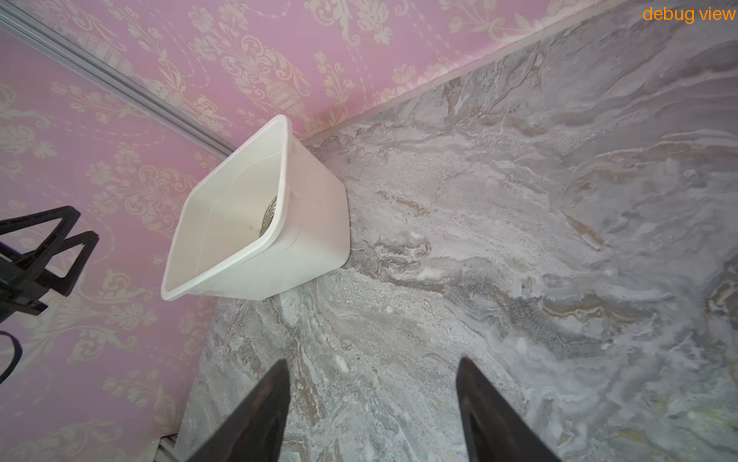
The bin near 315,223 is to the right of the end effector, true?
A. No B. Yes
A
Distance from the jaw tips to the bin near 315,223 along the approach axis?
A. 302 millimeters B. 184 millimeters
A
